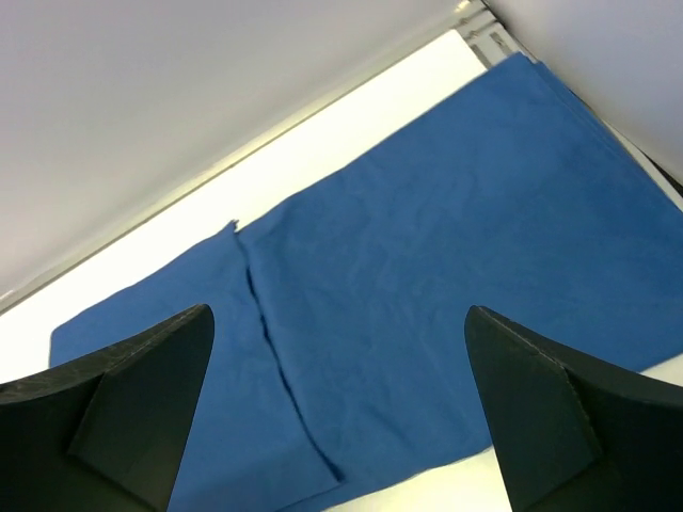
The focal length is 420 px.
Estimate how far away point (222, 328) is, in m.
0.49
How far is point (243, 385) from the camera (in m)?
0.46
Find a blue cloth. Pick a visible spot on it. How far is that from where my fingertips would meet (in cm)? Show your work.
Where the fingertips would meet: pixel (331, 307), depth ≈ 14.9 cm
Blue cloth: pixel (504, 203), depth ≈ 46.3 cm
Forward = object depth - fingertip depth = 46.3 - 14.9 = 31.4 cm
Right of the fingertips ≈ 18.5 cm
Down from the fingertips ≈ -7.6 cm
Straight-line distance = √(forward² + right² + down²) = √(31.4² + 18.5² + (-7.6)²) = 37.2 cm
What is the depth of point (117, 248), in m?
0.71
